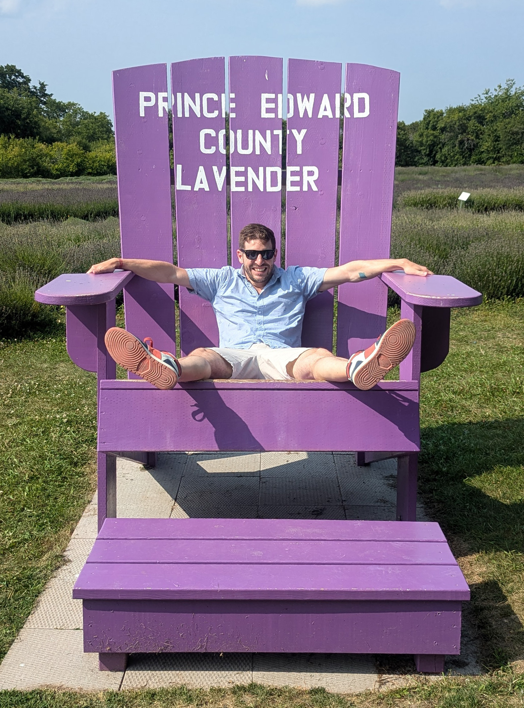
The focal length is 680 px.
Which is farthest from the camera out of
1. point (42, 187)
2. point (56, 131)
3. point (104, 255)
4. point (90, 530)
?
point (56, 131)

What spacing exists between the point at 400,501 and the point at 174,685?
1.08 metres

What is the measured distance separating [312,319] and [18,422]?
1912 mm

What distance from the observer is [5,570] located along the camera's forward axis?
100 inches

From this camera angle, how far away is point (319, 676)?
6.52ft

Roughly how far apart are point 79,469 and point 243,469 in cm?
83

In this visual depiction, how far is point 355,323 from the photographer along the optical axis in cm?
323

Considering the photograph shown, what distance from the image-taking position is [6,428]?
3.94 metres

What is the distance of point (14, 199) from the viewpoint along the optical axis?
13.0 m

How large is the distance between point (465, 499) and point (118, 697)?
5.90 feet

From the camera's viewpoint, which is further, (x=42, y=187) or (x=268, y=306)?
(x=42, y=187)

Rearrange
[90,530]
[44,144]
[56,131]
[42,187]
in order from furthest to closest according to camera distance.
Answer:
[56,131] > [44,144] > [42,187] > [90,530]

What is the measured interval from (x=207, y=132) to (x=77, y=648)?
85.8 inches

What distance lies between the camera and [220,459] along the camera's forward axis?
363 cm

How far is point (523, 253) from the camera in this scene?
6949mm

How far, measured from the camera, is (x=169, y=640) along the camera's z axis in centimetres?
191

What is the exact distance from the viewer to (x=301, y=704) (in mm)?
1864

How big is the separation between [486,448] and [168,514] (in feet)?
5.67

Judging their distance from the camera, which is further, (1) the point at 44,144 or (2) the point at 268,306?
(1) the point at 44,144

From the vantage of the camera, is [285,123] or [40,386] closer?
[285,123]

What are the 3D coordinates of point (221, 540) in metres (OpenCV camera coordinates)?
(-0.12, 0.57, 2.10)

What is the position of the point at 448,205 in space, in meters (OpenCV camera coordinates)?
(3.88, -3.09, 14.21)

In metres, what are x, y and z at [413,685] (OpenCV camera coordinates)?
(0.43, 0.94, 1.93)
